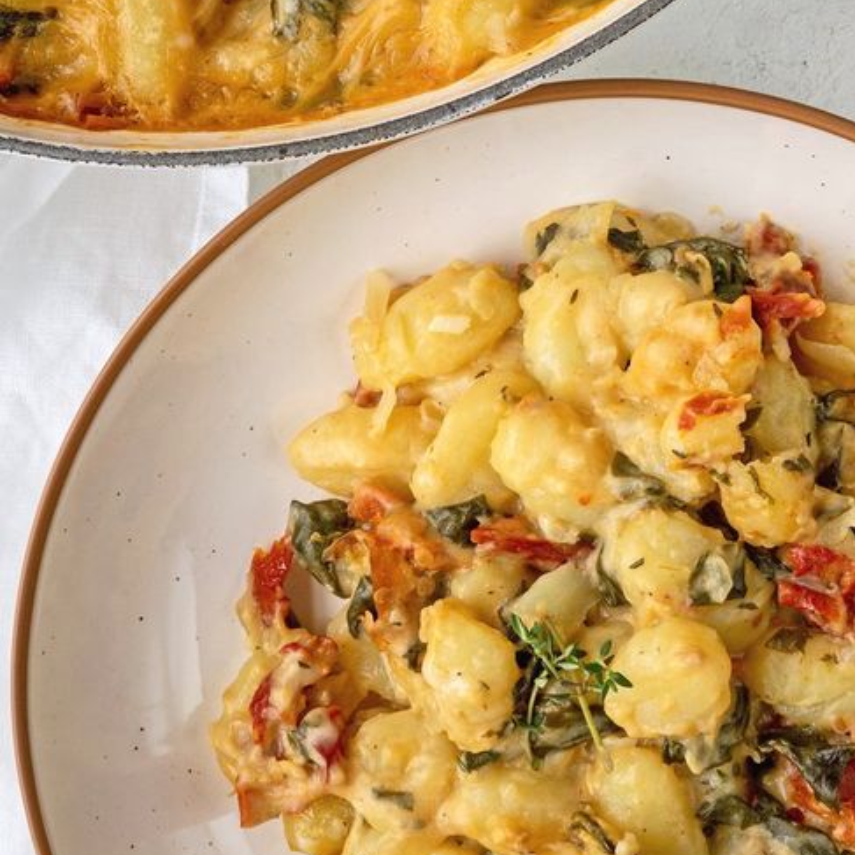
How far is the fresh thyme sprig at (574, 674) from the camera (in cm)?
57.8
